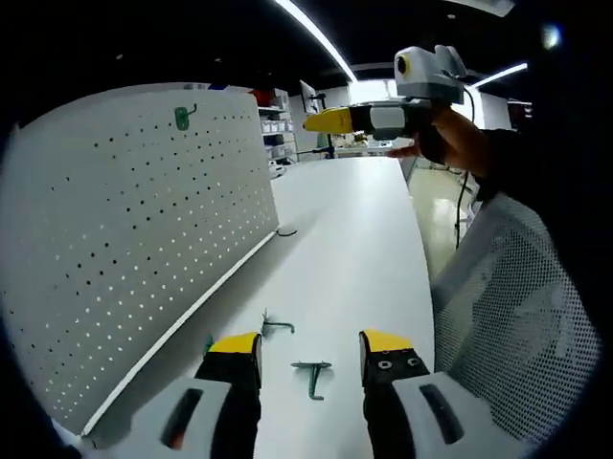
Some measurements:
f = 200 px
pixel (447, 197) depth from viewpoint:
281.7 centimeters
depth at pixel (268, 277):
36.7 centimeters
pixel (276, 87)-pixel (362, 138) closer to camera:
pixel (362, 138)
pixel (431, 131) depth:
18.3 centimeters
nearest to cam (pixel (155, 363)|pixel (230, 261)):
pixel (155, 363)
